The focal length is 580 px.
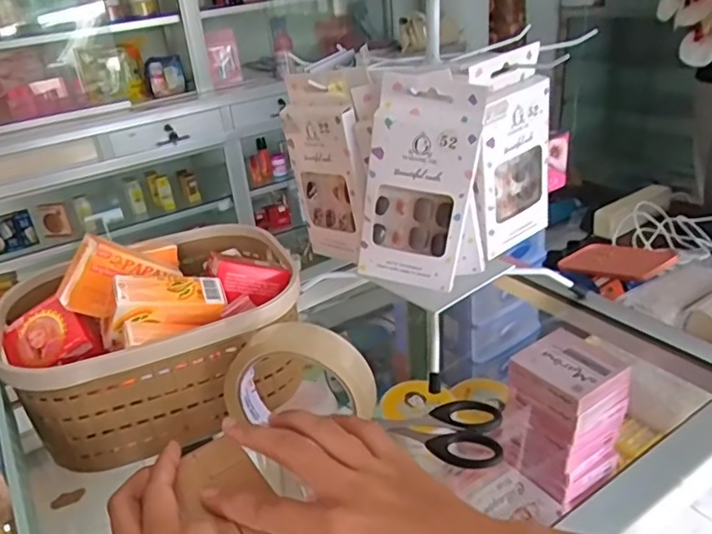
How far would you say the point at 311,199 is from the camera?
462 mm

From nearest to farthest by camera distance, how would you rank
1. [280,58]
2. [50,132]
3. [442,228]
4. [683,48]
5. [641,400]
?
1. [442,228]
2. [641,400]
3. [683,48]
4. [50,132]
5. [280,58]

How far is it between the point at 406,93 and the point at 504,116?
77 millimetres

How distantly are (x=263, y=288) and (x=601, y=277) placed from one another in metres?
0.68

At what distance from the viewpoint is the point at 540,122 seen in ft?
1.40

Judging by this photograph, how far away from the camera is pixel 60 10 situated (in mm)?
1652

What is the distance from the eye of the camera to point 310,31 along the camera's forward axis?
2210mm

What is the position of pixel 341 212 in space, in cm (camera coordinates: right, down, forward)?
(-1.1, -4.2, 44.4)

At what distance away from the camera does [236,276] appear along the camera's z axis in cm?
43.3

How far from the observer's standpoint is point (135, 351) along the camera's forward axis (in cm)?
36.3

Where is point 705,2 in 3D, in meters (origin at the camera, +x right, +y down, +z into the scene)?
(0.579, -0.439, 1.007)

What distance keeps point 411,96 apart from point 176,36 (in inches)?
69.25

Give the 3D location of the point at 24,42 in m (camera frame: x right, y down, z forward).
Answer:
(-0.986, -0.667, 1.672)

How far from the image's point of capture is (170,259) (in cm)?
45.5

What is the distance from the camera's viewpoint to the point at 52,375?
35.4 cm

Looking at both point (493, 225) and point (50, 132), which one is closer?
point (493, 225)

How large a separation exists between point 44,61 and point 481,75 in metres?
1.74

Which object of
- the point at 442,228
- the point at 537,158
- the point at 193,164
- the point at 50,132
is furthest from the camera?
the point at 193,164

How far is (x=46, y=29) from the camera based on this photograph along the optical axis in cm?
167.4

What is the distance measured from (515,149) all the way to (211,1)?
1.77 m

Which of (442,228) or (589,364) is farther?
(589,364)

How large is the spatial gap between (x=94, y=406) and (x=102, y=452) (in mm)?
41

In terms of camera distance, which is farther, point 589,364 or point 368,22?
point 368,22
